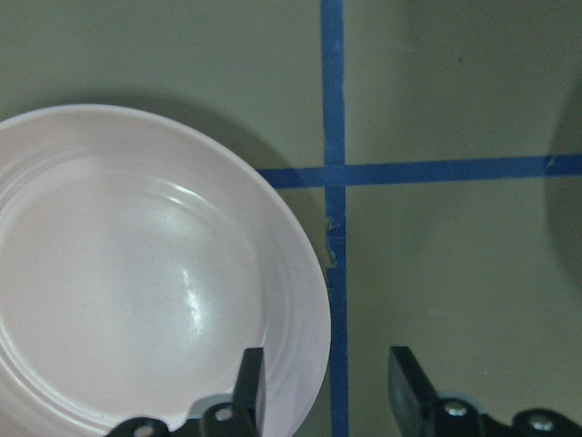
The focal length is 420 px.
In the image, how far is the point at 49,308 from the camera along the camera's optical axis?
0.713 feet

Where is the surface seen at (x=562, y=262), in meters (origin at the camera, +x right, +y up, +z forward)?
(0.134, -0.021, 0.209)

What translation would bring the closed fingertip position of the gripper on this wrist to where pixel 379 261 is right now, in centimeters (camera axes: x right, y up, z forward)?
(3.1, 3.7, 5.0)

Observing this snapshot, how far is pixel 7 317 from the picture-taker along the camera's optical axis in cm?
21.9

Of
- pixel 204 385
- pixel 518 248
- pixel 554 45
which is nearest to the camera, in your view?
pixel 554 45

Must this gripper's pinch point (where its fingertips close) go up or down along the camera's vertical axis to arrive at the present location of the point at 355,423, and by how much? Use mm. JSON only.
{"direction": "down", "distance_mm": 56}

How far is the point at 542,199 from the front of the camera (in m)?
0.201

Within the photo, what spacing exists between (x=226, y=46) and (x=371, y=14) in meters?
0.064

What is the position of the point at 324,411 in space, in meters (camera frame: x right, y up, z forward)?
(0.017, -0.107, 0.235)

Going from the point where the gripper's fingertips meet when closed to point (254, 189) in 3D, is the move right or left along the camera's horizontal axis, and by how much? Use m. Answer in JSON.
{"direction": "left", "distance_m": 0.030}

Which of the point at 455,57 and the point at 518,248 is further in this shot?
the point at 518,248

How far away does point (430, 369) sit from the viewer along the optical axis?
226 mm

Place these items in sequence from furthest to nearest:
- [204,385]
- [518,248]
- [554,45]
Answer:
[204,385] → [518,248] → [554,45]

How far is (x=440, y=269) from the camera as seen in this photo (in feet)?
0.692

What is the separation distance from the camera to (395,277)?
0.212 meters

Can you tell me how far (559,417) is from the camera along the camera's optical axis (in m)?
0.103

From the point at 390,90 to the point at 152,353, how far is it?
179 millimetres

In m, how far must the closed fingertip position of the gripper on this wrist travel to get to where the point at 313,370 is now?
0.055

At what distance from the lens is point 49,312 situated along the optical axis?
0.218m

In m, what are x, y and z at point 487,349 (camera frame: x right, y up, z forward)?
(0.102, -0.068, 0.222)

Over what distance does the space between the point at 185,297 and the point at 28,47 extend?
13.4cm

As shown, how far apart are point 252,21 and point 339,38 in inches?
1.51

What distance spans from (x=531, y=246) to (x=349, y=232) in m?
0.090

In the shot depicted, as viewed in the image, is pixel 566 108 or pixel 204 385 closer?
pixel 566 108

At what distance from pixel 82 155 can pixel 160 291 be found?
0.248 feet

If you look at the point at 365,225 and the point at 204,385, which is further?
the point at 204,385

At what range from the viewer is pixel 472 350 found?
223 mm
